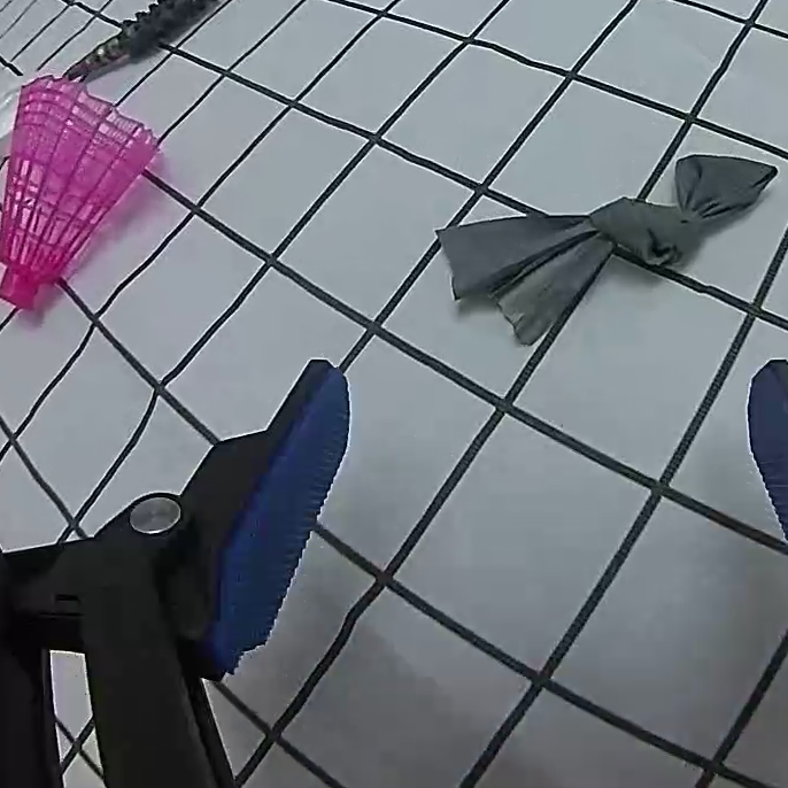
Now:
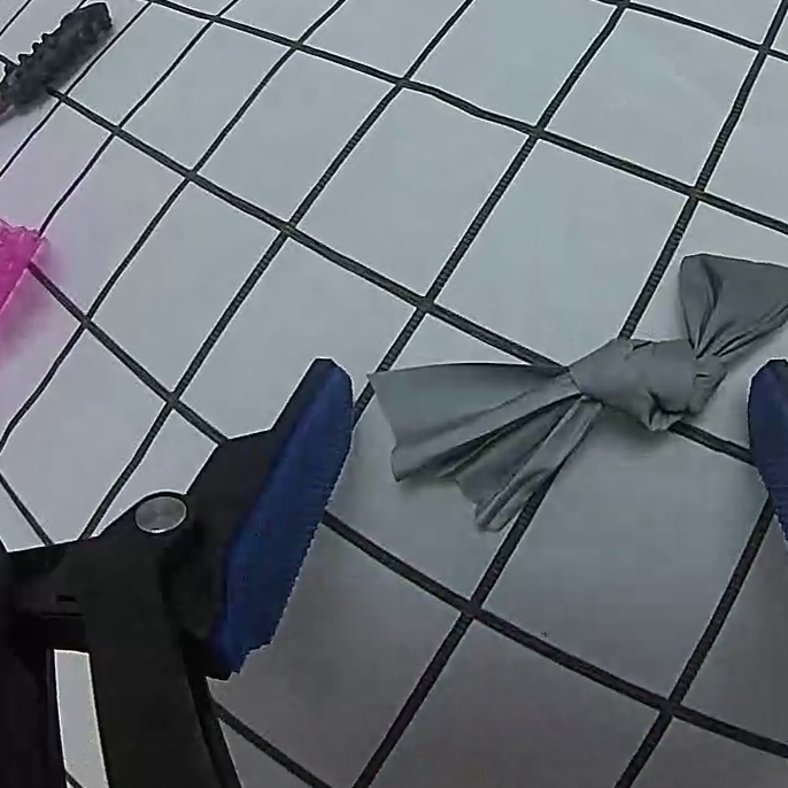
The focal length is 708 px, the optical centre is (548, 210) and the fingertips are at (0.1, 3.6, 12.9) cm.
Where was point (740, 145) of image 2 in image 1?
[726, 87]
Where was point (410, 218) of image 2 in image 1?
[472, 132]
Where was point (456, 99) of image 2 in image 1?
[510, 52]
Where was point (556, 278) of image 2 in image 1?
[583, 169]
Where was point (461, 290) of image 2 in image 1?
[508, 180]
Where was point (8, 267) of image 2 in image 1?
[133, 162]
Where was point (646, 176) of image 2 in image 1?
[653, 106]
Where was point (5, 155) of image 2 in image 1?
[120, 91]
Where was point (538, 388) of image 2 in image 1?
[566, 229]
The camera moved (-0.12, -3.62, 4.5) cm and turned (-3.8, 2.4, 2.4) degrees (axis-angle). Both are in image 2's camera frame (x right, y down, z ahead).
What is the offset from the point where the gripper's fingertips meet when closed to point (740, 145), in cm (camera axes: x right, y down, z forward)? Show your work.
Match in image 1: (726, 87)
Lens distortion: small
Corrected for the turn = (726, 87) rotated by (3.8, -2.4, -2.4) degrees = (691, 33)
Parallax in y = 33 - 145 = -112 px
Pixels from centre = 33 - 210 = -177 px
Depth = (focal length * move down - pixels from centre * move ahead) / parallax = (708 * (-3.62) - (-177) * 4.5) / (-112) = (-2562.96 - (-796.5)) / (-112) = -1766.46 / (-112) = 15.8 cm
Right of the camera ~ 4.4 cm
Down from the camera ~ -1.5 cm
Offset = (right, down, depth) - fingertips = (4.4, -1.5, 15.8) - (0.1, 3.6, 12.9) = (4.3, -5.1, 2.9) cm
Would the fingertips close on that exact spot? no
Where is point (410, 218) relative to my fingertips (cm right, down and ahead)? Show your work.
Match in image 1: (472, 132)
Lens distortion: small
Corrected for the turn = (472, 132) rotated by (3.8, -2.4, -2.4) degrees = (437, 87)
Parallax in y = 87 - 218 = -131 px
Pixels from centre = 87 - 210 = -123 px
Depth = (focal length * move down - pixels from centre * move ahead) / parallax = (708 * (-3.62) - (-123) * 4.5) / (-131) = (-2562.96 - (-553.5)) / (-131) = -2009.46 / (-131) = 15.3 cm
Right of the camera = (x - centre x) * depth / focal length = (410 - 548) * 15.3 / 708 = -3.0 cm
Down from the camera = (y - centre y) * depth / focal length = (218 - 210) * 15.3 / 708 = 0.2 cm
Offset = (right, down, depth) - fingertips = (-3.0, 0.2, 15.3) - (0.1, 3.6, 12.9) = (-3.1, -3.4, 2.4) cm
Would the fingertips close on that exact spot? no
